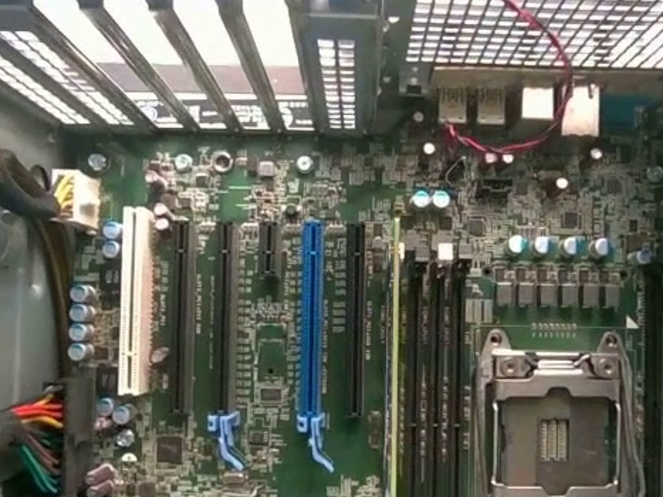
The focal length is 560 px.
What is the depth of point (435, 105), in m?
0.265
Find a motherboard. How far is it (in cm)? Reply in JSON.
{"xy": [320, 328], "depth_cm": 26.2}
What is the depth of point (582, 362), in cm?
26.5
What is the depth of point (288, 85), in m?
0.215
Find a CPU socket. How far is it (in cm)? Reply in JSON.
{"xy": [551, 421], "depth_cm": 26.5}
